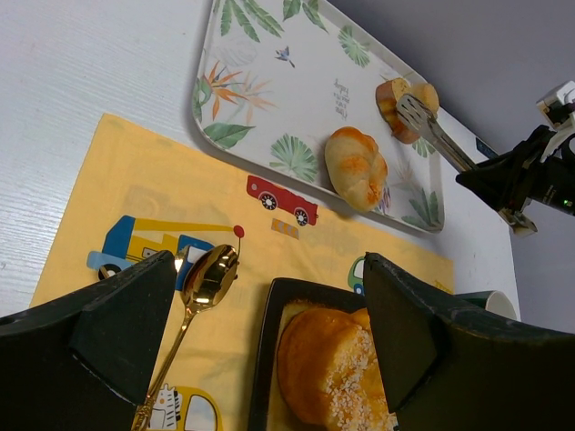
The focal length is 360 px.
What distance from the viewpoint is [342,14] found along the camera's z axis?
541mm

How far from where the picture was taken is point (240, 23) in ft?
1.405

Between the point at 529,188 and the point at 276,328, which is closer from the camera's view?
the point at 276,328

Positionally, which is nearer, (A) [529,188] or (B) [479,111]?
(A) [529,188]

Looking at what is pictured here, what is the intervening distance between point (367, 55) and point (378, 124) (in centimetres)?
12.1

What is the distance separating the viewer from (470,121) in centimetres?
75.6

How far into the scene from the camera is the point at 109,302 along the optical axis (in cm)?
9.1

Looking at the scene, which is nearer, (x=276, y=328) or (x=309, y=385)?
(x=309, y=385)

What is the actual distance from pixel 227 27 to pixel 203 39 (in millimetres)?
39

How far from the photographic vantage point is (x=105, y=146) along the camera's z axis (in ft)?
1.000

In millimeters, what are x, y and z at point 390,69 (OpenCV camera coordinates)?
(176, -249, 613)

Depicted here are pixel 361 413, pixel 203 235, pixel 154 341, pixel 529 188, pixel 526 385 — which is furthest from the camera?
pixel 529 188

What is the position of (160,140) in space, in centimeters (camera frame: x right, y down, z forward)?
(-12.1, -7.1, 33.8)

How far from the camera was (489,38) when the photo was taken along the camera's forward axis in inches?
22.80

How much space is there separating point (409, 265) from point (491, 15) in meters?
0.398

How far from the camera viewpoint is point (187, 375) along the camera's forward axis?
0.302m

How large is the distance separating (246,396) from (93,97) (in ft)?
0.996

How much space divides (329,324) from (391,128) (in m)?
0.359

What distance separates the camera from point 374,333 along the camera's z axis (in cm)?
13.1

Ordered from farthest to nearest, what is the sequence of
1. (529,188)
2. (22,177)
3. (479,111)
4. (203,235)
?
(479,111)
(529,188)
(203,235)
(22,177)

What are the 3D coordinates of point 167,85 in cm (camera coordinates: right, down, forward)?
(-12.0, -13.0, 35.6)

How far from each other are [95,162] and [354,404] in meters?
0.296

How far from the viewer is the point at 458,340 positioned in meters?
0.069
